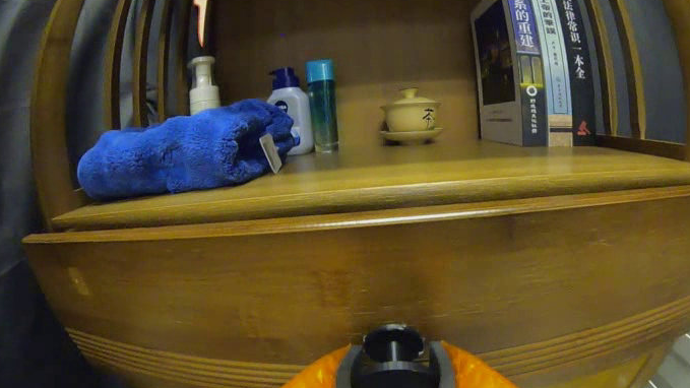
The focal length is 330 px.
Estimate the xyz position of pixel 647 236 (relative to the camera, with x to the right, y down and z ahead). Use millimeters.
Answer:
(157, 22, 119)

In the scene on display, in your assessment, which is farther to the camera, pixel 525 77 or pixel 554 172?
pixel 525 77

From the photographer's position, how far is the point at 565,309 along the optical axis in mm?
132

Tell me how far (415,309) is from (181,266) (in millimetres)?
114

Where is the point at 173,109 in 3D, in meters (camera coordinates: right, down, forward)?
(-0.244, -0.138, 0.409)

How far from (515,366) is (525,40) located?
14.57 inches

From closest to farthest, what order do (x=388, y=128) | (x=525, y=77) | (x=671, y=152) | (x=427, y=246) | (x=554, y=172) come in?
1. (x=427, y=246)
2. (x=554, y=172)
3. (x=671, y=152)
4. (x=525, y=77)
5. (x=388, y=128)

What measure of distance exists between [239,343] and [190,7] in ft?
1.754

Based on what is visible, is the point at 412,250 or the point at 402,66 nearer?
the point at 412,250

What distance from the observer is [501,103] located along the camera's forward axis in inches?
15.09

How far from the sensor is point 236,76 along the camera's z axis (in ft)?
1.695

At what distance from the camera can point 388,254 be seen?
13.4 centimetres

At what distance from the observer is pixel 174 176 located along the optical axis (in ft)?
0.730

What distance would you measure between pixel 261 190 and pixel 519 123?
11.66 inches

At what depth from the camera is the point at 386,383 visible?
0.340 ft

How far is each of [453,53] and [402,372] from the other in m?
0.528

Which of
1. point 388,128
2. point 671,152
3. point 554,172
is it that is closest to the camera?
point 554,172

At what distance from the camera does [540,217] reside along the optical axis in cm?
12.4

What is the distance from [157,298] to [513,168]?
22.9 centimetres

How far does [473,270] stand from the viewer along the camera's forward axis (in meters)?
0.132

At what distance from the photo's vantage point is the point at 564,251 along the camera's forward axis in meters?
0.126

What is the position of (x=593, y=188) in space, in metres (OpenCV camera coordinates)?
(0.142, -0.007, 0.153)

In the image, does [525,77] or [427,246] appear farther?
[525,77]
